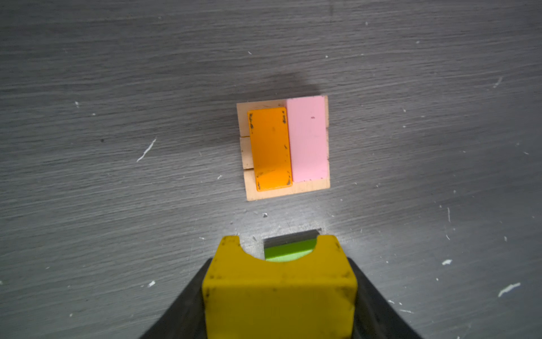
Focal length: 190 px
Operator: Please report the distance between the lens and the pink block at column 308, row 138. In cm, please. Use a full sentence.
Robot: From the viewpoint of this photo, the pink block at column 308, row 138 is 14.5cm away.
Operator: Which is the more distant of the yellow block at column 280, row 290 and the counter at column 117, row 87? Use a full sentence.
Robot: Seen from the camera, of the yellow block at column 280, row 290 and the counter at column 117, row 87 the further one is the counter.
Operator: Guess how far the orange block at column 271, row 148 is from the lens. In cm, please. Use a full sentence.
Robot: The distance from the camera to the orange block at column 271, row 148 is 14.3cm.
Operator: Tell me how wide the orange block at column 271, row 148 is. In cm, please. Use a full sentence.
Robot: To grasp the orange block at column 271, row 148, the gripper must open about 2.9cm.
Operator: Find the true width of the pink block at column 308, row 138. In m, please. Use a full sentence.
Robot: To fit around the pink block at column 308, row 138, the fingers should spread 0.030m.
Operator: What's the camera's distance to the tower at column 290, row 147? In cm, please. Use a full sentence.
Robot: Measured from the camera, the tower at column 290, row 147 is 14.4cm away.
